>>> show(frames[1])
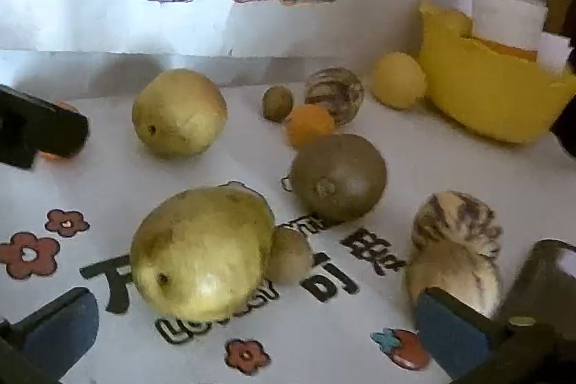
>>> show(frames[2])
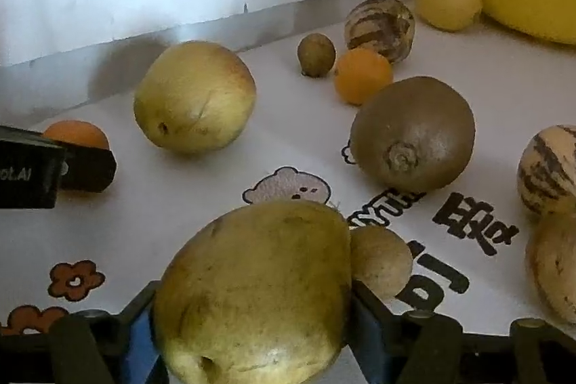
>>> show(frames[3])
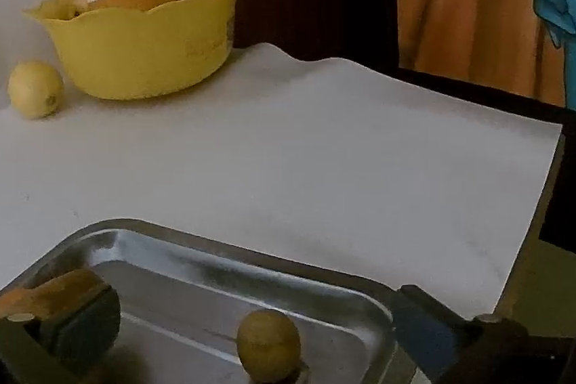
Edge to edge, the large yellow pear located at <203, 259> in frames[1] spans 5.5 centimeters.
